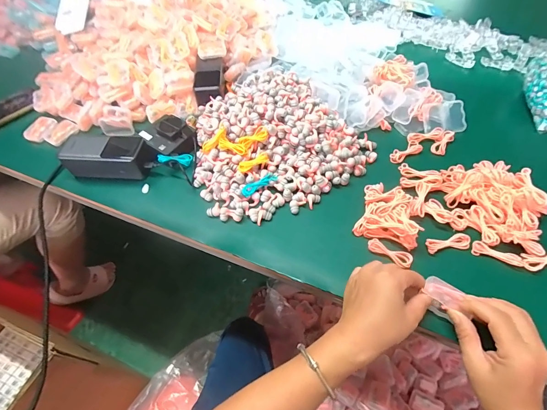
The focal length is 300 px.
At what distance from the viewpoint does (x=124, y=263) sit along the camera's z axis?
116.1 centimetres

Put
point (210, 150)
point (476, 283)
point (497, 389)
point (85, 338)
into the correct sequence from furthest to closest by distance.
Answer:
point (85, 338), point (210, 150), point (476, 283), point (497, 389)

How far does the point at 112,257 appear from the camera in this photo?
1.137 m

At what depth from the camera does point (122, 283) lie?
114.2 cm

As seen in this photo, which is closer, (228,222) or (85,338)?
(228,222)

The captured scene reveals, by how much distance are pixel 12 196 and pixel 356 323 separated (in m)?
0.797

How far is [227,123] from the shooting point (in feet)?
1.631

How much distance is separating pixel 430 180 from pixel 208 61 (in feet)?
1.535

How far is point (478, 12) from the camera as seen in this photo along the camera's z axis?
132.4cm

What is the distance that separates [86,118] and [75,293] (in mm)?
780

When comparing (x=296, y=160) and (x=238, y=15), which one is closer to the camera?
(x=296, y=160)

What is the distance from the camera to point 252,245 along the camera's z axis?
42.4 cm

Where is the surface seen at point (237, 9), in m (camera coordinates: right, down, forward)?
(-0.082, -0.438, 0.676)

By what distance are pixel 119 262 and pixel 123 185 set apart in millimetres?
822

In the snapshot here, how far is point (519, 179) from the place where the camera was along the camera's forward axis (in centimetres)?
42.7

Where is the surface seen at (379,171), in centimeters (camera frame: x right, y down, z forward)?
(17.4, -5.5, 49.4)

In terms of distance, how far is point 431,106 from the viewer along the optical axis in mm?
532

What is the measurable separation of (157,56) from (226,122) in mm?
232

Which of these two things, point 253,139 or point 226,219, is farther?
point 253,139

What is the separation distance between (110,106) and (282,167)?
1.119ft

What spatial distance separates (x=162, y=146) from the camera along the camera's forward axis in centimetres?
48.6

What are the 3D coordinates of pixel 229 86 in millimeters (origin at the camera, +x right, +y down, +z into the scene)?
(-90, -241, 610)

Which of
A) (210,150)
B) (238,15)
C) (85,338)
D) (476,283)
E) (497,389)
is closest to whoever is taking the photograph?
(497,389)
